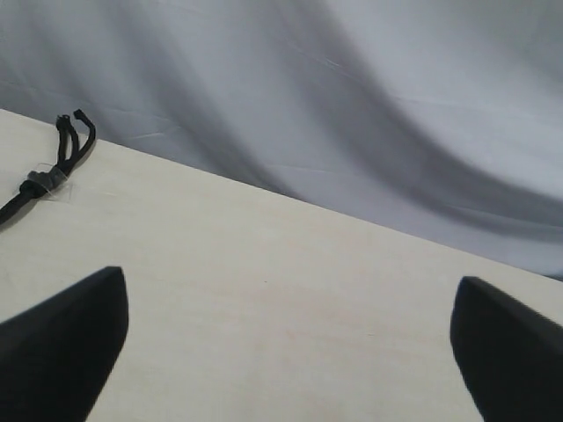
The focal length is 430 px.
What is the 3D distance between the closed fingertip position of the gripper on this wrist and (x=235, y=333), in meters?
0.341

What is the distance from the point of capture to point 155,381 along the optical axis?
0.384 metres

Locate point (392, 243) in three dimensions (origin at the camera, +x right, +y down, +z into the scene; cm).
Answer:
(15.8, 7.2, 61.4)

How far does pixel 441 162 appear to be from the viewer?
891 millimetres

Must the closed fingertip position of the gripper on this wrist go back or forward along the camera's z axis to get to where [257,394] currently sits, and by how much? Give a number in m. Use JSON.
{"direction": "forward", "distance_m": 0.281}

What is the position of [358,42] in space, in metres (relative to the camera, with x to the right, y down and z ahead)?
(0.139, -0.270, 0.780)

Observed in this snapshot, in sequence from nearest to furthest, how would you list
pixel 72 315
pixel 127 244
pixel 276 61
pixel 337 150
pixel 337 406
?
pixel 72 315, pixel 337 406, pixel 127 244, pixel 276 61, pixel 337 150

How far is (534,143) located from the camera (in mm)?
843

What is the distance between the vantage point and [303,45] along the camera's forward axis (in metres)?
0.812

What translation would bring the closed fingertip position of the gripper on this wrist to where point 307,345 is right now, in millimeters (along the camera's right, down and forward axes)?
(26, 125, 334)

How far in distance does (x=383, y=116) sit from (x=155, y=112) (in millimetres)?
484

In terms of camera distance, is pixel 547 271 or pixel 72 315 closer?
pixel 72 315

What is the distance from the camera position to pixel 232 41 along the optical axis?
2.726 ft

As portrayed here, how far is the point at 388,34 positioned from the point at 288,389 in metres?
0.612

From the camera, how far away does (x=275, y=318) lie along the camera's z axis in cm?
46.6

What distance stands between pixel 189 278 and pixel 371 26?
0.546 m

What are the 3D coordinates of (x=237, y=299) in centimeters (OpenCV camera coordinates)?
(-4.7, 11.5, 47.1)

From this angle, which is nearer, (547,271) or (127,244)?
(127,244)

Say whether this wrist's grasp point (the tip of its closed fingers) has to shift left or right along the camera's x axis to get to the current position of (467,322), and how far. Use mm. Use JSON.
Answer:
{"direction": "right", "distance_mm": 46}

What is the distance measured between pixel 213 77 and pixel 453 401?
0.694 metres

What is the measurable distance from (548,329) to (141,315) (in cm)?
39.8

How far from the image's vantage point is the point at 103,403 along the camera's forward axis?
1.176 ft

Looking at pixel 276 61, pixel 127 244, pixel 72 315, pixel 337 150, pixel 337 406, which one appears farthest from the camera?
pixel 337 150

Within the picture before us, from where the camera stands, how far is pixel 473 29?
745mm

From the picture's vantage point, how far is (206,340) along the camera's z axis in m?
0.425

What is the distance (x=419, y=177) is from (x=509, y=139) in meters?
0.183

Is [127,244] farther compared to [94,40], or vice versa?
[94,40]
